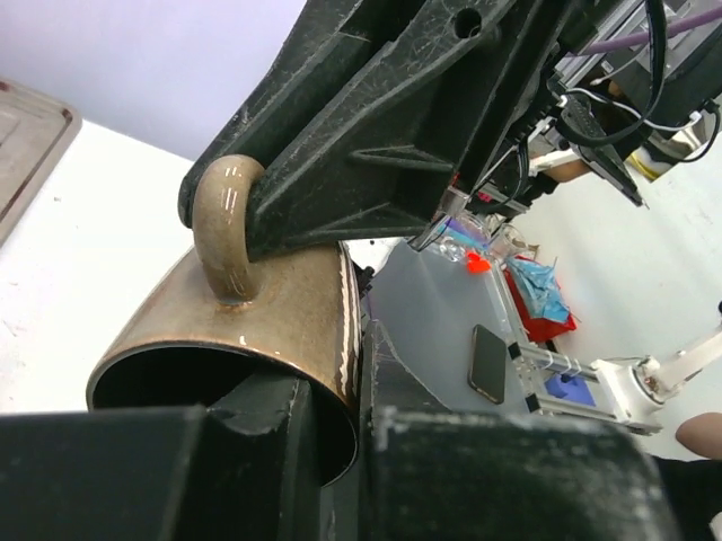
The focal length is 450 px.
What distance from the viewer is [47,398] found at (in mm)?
446

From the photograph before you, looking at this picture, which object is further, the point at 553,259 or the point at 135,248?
the point at 553,259

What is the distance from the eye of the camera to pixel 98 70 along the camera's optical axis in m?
0.683

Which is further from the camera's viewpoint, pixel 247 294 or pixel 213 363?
pixel 213 363

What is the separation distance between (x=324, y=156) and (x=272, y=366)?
0.163 ft

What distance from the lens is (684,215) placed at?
211.8 centimetres

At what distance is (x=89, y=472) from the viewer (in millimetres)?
31

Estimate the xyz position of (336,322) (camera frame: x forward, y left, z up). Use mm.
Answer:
(115, 6, -12)

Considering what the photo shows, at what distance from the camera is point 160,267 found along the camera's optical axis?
60.8cm

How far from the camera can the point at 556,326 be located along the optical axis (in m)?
2.374

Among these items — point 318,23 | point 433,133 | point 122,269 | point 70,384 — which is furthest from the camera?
point 122,269

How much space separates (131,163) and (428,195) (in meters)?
0.677

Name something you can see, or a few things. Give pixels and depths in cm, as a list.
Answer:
- handle (226, 231): 9.2 cm
- wall (135, 56): 67.4 cm

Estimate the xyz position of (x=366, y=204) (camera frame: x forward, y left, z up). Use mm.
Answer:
(139, -2, 22)

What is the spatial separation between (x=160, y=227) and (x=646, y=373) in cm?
103.8

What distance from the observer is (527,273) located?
2.390m

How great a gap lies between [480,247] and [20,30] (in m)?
0.983

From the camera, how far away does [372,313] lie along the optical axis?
30.83 inches
